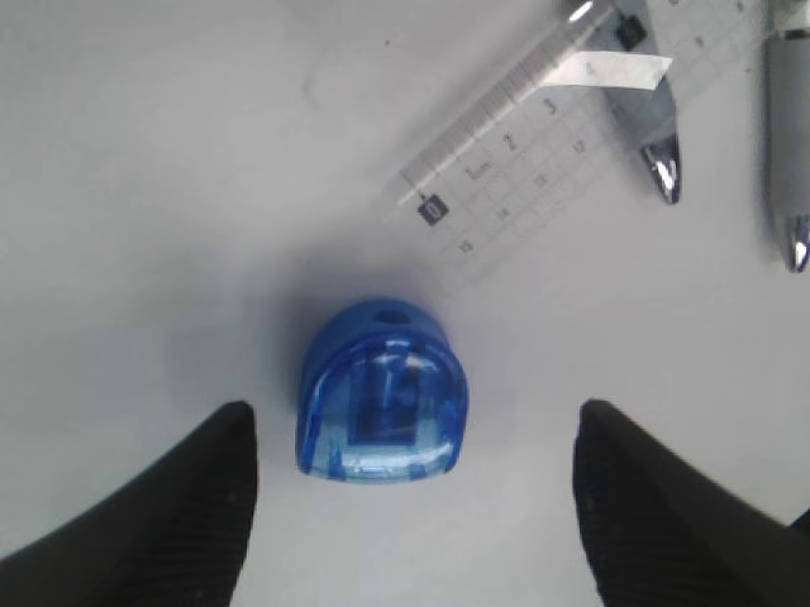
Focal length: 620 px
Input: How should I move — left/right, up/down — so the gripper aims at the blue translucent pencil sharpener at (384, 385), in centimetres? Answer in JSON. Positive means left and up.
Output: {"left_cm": 0.7, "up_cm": 0.7}
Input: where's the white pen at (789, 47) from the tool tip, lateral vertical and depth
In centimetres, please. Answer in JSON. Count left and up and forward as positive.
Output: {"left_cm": -7.7, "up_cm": 7.2, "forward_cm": 3.8}
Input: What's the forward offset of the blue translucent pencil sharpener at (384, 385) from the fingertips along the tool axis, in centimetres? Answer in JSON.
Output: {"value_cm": 1.1}
